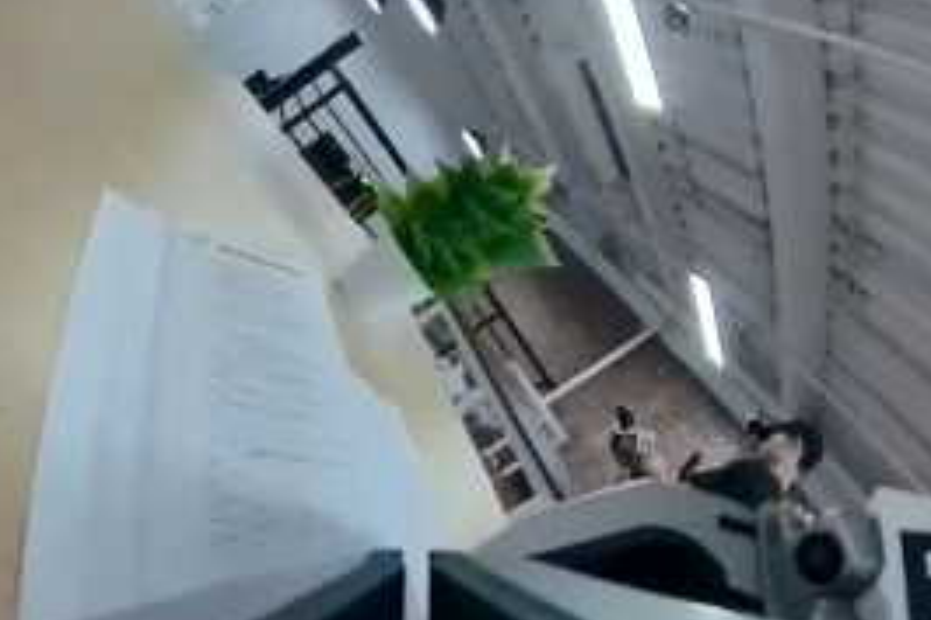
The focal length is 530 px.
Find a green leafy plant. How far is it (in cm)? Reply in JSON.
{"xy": [470, 222], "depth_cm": 62.5}
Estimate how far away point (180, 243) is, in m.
0.313
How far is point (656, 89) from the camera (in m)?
2.830
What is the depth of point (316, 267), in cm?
62.8
